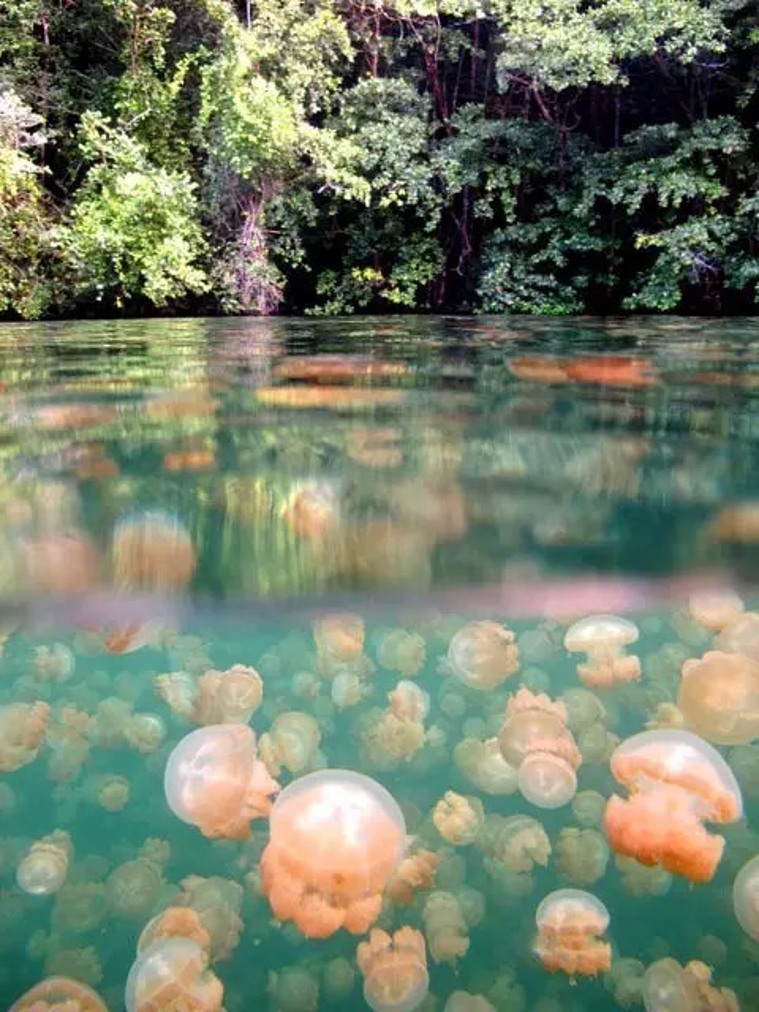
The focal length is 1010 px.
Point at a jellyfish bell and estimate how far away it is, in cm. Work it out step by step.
Position in the image: (331, 851)
Endpoints: (307, 936), (353, 772)
Size in pixels = √((353 − 307)² + (936 − 772)²) = 170 px
Real size ≈ 13.0 cm
Distance = focal length × real size ÷ size in pixels = 1010 × 13.0 ÷ 170 = 77.2 cm
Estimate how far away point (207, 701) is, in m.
0.888
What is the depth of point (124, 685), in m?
0.905
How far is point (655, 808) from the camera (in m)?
0.805
